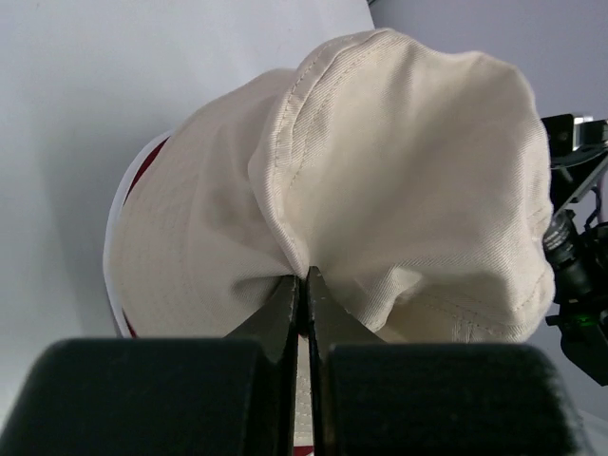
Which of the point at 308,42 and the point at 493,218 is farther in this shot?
the point at 308,42

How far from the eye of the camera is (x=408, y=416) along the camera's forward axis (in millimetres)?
30

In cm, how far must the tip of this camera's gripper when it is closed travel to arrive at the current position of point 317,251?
1.2

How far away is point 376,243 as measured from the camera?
153 millimetres

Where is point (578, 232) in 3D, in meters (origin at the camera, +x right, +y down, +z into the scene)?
(0.258, 0.001, 0.350)

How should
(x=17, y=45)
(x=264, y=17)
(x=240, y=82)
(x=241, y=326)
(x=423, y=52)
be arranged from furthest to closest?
(x=264, y=17)
(x=240, y=82)
(x=17, y=45)
(x=423, y=52)
(x=241, y=326)

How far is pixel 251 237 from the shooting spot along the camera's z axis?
5.21 inches

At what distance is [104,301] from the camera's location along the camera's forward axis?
299mm

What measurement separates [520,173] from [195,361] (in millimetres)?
148

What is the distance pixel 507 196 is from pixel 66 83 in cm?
35.1

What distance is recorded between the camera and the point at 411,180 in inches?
6.33

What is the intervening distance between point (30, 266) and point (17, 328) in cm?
4.4

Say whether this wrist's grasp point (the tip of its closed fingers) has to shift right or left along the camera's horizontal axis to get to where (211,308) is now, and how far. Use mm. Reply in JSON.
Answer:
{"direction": "left", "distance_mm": 35}

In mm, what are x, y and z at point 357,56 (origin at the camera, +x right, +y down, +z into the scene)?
(19, -65, 137)

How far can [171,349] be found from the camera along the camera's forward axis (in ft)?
0.11

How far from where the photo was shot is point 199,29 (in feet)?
1.42

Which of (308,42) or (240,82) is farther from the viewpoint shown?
(308,42)

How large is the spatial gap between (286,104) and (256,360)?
10.5cm

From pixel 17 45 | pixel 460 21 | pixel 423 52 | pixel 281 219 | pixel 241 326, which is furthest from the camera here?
pixel 460 21

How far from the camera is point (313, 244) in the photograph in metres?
0.15

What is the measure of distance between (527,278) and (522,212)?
0.087 feet

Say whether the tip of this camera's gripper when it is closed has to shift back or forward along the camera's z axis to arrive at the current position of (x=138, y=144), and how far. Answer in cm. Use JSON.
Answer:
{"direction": "forward", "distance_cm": 20.0}

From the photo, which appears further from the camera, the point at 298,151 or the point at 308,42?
the point at 308,42

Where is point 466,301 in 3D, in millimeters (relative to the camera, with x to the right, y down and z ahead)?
(65, 29, 151)

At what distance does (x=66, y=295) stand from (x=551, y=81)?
775 millimetres

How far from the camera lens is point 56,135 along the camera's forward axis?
11.85 inches

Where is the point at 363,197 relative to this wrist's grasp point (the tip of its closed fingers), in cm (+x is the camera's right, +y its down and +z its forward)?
(2.6, -3.2, 0.9)
